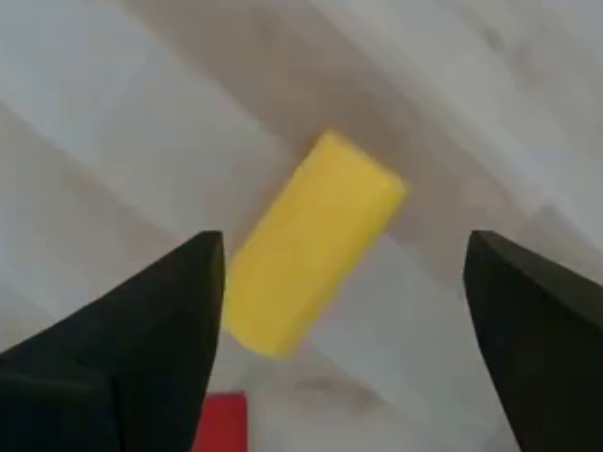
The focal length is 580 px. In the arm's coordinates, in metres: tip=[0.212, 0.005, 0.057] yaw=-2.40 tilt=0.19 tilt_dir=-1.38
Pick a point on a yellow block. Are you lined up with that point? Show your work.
Yellow block: pixel (311, 243)
Going straight down, the gripper lands at: (316, 193)
Offset right in the picture ≈ -0.002 m
Offset up in the picture ≈ -0.014 m
Picture right, in the arm's axes = (cos(yaw), sin(yaw)) = (cos(-2.40), sin(-2.40)) = (-0.737, -0.675)
Picture up, in the arm's axes = (-sin(yaw), cos(yaw)) = (0.675, -0.737)
Move = offset right × picture right + offset up × picture up = -0.002 × (-0.737, -0.675) + (-0.014) × (0.675, -0.737) = (-0.008, 0.012) m
New position = tip + move = (0.212, 0.005) + (-0.008, 0.012) = (0.204, 0.017) m
Length of the move = √((-0.008)² + 0.012²) = 0.014 m
Lined up (within 0.02 m)? 0.014 < 0.02, so yes
